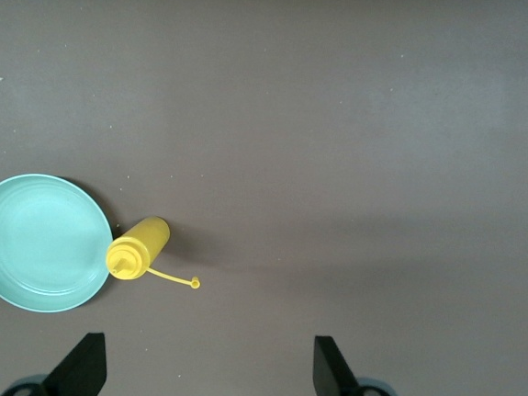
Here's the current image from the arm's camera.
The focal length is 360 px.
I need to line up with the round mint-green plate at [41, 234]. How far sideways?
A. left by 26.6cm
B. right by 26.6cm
A
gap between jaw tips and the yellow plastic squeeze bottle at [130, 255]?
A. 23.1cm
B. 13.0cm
A
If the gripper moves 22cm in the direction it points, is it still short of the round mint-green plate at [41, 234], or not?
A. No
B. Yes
B
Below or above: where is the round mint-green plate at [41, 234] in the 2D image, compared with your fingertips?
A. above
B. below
A
